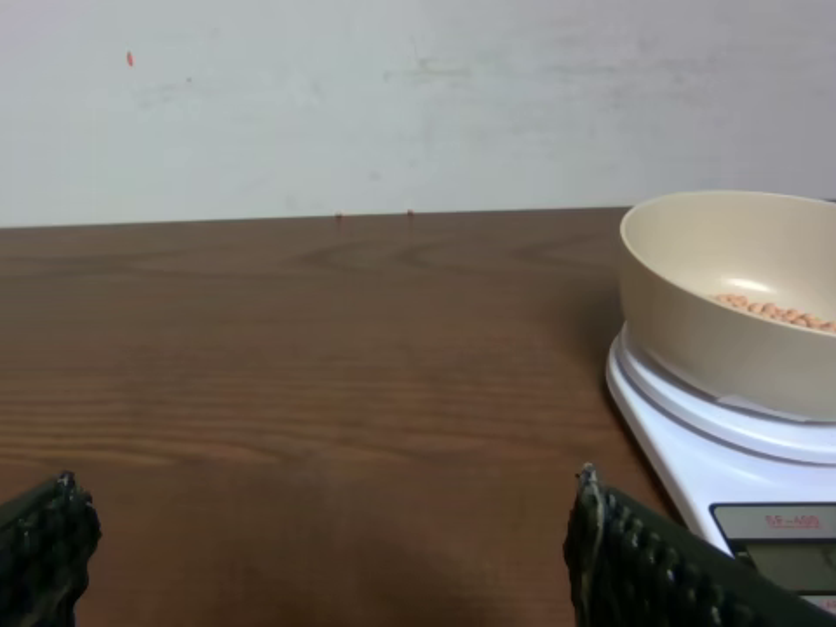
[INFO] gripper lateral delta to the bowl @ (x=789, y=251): 28cm to the right
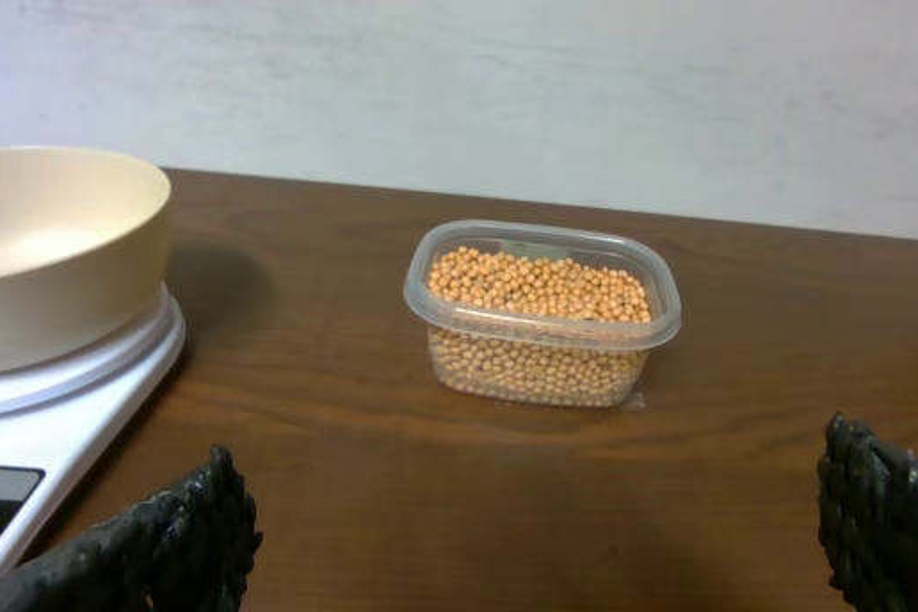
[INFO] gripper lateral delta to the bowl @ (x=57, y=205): 29cm to the left
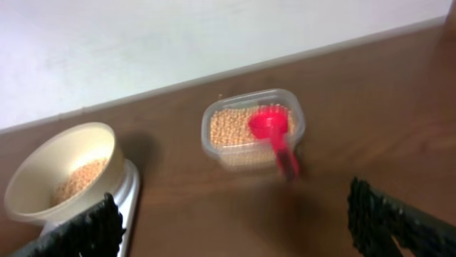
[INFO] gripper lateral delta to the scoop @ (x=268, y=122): 6cm to the right
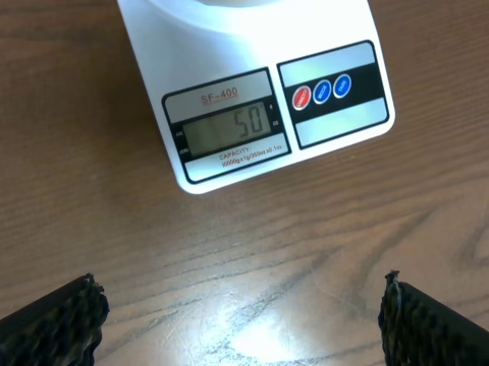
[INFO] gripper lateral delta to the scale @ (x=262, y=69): 1cm to the right
